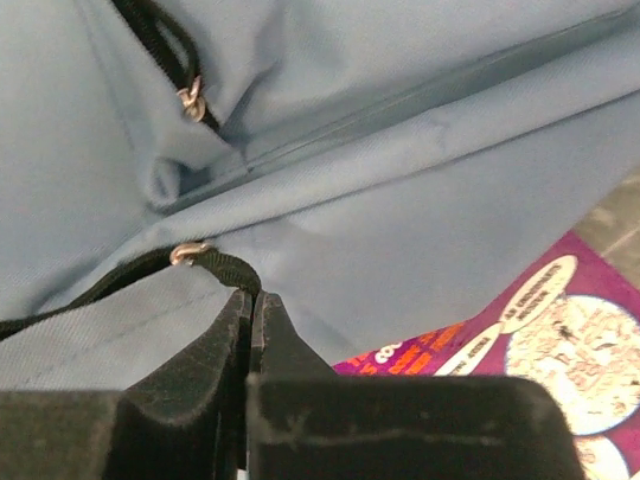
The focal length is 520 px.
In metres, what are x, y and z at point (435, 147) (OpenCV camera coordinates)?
(0.036, -0.029, 0.165)

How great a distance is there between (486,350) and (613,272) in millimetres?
53

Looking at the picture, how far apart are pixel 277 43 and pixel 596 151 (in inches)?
4.18

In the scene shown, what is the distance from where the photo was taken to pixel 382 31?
168mm

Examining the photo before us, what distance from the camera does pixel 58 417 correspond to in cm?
3.2

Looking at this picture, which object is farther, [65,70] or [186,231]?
[65,70]

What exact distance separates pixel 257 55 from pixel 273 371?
116mm

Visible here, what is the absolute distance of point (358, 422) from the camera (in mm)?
33

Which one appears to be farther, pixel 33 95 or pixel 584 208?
pixel 33 95

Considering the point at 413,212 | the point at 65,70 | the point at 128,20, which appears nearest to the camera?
the point at 128,20

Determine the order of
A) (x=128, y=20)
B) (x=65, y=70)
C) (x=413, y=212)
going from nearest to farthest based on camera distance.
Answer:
(x=128, y=20) < (x=413, y=212) < (x=65, y=70)

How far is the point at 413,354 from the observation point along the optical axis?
0.193 metres

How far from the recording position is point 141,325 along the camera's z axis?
0.163 m

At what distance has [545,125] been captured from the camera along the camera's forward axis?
0.165m

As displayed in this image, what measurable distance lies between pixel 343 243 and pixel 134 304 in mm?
71

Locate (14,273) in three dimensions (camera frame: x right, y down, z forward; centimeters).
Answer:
(-10.9, 1.2, 17.5)

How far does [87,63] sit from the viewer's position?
19.7 cm

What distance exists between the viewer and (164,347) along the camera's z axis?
166mm

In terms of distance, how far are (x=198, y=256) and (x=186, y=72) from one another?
0.189 feet

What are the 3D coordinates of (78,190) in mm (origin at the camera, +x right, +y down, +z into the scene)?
(-96, -20, 197)

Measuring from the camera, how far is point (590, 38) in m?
0.166

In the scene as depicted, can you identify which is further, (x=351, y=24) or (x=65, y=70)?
(x=65, y=70)

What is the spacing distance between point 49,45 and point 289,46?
0.339 feet
